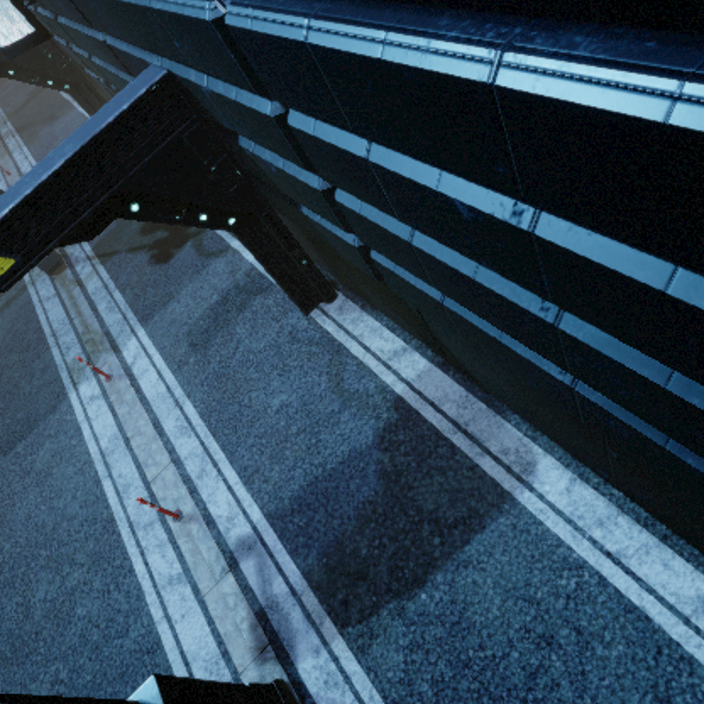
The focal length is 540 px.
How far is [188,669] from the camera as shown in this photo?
25.6 feet

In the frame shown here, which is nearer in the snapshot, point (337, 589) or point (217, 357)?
point (337, 589)

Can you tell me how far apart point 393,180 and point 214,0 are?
6.74 feet

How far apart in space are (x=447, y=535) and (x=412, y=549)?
1.67 ft

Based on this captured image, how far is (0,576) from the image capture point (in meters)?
10.3

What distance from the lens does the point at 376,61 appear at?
273 cm

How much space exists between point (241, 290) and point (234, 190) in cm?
393

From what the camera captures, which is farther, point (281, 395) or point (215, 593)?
point (281, 395)

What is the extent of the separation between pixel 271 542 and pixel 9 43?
44.0ft

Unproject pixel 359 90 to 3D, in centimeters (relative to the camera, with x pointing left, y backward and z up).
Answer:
(-4, -312, 156)

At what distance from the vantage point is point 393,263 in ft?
18.9

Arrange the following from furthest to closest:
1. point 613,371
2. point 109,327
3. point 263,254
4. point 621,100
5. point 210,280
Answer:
point 109,327 → point 210,280 → point 263,254 → point 613,371 → point 621,100

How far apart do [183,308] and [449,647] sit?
8.61 meters

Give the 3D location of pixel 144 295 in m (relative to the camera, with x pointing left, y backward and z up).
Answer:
(5.09, -13.05, 1.42)

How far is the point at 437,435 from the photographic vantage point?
7.99 m

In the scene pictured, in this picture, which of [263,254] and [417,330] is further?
[263,254]

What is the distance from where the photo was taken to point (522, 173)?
2.54 metres

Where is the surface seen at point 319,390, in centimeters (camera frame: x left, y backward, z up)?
(57, -931, -62)

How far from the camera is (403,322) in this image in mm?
8678

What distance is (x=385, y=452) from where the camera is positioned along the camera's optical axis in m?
8.21

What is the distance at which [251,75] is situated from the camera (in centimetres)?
446

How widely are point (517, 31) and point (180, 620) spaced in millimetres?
8663

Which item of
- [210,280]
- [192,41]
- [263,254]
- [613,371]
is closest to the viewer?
[613,371]
